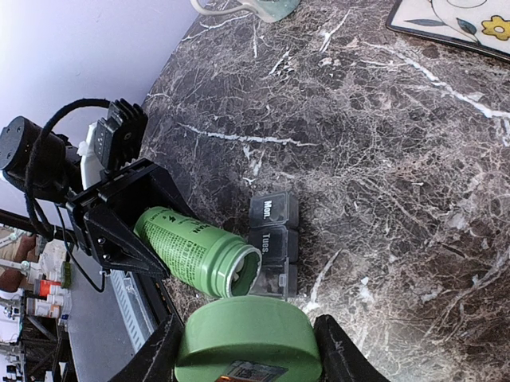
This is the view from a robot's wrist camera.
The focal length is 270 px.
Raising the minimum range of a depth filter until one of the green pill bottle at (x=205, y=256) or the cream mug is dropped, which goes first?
the green pill bottle

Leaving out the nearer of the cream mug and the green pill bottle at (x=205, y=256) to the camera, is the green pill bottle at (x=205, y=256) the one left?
no

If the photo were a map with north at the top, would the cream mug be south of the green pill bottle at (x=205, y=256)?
no

